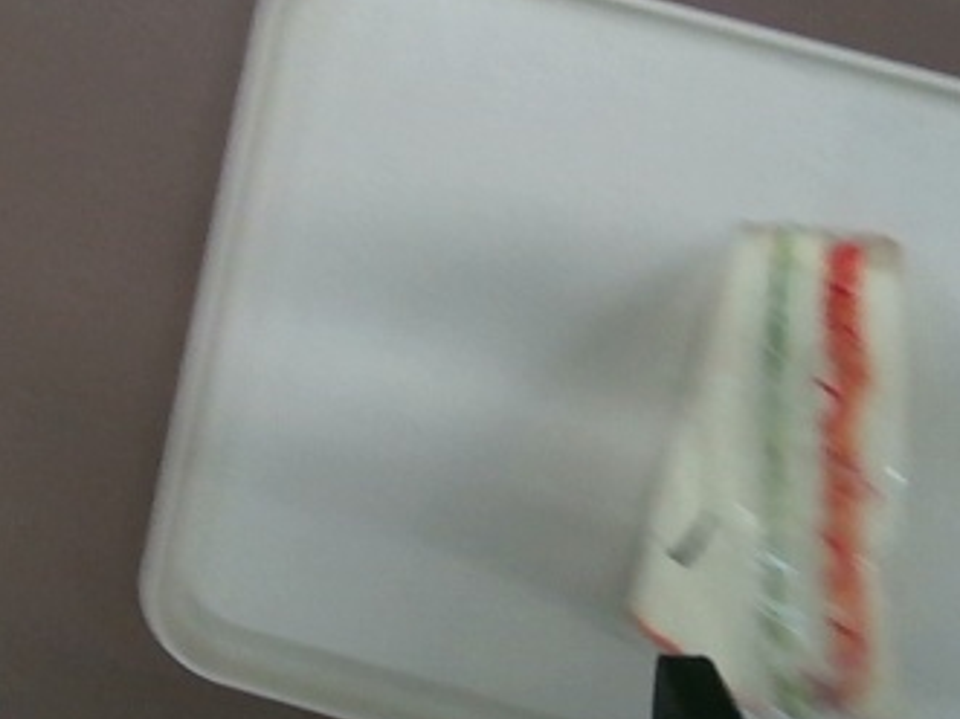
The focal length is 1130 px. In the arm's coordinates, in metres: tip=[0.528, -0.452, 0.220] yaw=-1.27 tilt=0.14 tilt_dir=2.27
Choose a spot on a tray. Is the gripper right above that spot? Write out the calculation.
Tray: pixel (439, 352)
Where the gripper would land: (455, 324)
Error right in the image ≈ -0.005 m
Error up in the image ≈ -0.010 m
Image right, in the arm's axes = (cos(yaw), sin(yaw)) = (cos(-1.27), sin(-1.27)) = (0.296, -0.955)
Image up, in the arm's axes = (-sin(yaw), cos(yaw)) = (0.955, 0.296)
Move = error right × image right + error up × image up = -0.005 × (0.296, -0.955) + (-0.010) × (0.955, 0.296) = (-0.011, 0.002) m
Goal = tip + move = (0.528, -0.452) + (-0.011, 0.002) = (0.517, -0.450) m
Length of the move = √((-0.011)² + 0.002²) = 0.011 m
Lined up (within 0.02 m)? 0.011 < 0.02, so yes
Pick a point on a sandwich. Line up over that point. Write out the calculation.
Sandwich: pixel (796, 474)
Where the gripper would land: (455, 324)
Error right in the image ≈ 0.105 m
Error up in the image ≈ -0.036 m
Image right, in the arm's axes = (cos(yaw), sin(yaw)) = (cos(-1.27), sin(-1.27)) = (0.296, -0.955)
Image up, in the arm's axes = (-sin(yaw), cos(yaw)) = (0.955, 0.296)
Move = error right × image right + error up × image up = 0.105 × (0.296, -0.955) + (-0.036) × (0.955, 0.296) = (-0.003, -0.111) m
Goal = tip + move = (0.528, -0.452) + (-0.003, -0.111) = (0.525, -0.563) m
Length of the move = √((-0.003)² + (-0.111)²) = 0.111 m
Already lined up (within 0.02 m)? 0.111 ≥ 0.02, so no
